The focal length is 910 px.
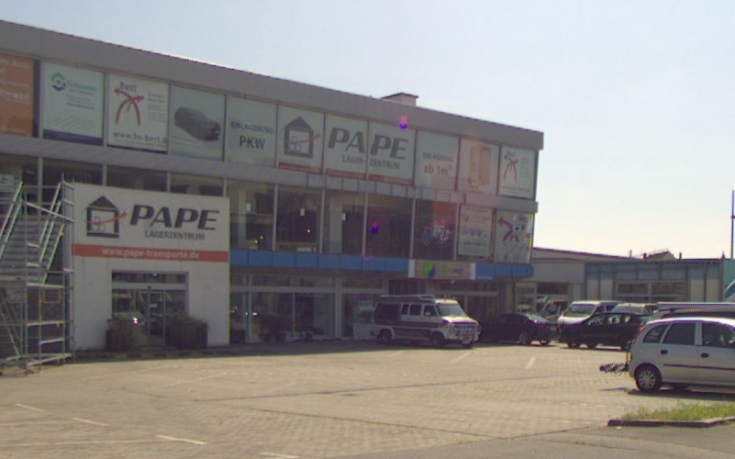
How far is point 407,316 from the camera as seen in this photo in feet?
131

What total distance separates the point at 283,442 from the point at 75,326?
20.7 metres

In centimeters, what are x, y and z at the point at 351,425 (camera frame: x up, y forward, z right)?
(-284, 1353, -24)

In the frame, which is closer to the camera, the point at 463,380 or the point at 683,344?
the point at 683,344

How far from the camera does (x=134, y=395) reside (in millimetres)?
19001

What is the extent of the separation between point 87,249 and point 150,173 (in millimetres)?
5308

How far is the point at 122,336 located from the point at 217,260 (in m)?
5.10

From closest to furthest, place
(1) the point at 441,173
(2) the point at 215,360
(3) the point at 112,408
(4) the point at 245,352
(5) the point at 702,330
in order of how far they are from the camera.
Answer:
(3) the point at 112,408 < (5) the point at 702,330 < (2) the point at 215,360 < (4) the point at 245,352 < (1) the point at 441,173

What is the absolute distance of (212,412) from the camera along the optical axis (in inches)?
626

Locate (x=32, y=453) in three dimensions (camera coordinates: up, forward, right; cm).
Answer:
(-265, 1095, -416)

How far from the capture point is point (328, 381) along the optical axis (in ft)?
75.4

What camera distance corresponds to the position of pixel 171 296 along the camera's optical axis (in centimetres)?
3577

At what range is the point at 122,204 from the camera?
32466 mm

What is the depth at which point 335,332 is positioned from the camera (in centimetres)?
4243

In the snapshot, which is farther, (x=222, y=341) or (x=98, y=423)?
(x=222, y=341)

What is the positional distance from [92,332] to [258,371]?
822cm

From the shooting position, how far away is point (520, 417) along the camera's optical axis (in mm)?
14653

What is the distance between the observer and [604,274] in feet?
166

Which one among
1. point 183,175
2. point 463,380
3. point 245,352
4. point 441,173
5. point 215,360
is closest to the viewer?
point 463,380

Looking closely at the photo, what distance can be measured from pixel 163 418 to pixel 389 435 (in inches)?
189

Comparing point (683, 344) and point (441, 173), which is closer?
point (683, 344)

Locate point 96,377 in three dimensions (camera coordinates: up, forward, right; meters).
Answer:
(-3.67, 23.13, -7.03)

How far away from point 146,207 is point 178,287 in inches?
122
